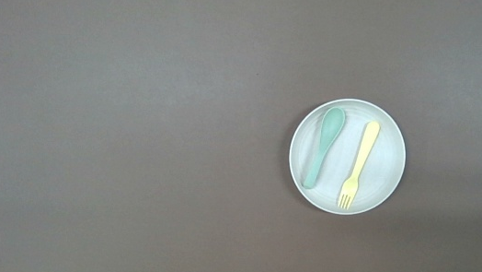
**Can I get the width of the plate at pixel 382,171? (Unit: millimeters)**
Edge to edge, the plate at pixel 382,171 spans 203 mm.

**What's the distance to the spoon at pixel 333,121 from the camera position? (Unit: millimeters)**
The camera sees the spoon at pixel 333,121 at a depth of 611 mm.

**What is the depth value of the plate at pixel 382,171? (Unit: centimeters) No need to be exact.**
In this image, the depth of the plate at pixel 382,171 is roughly 63 cm.

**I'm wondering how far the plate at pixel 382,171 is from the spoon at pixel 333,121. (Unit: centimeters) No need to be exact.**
Measured point to point, the spoon at pixel 333,121 and the plate at pixel 382,171 are 13 cm apart.

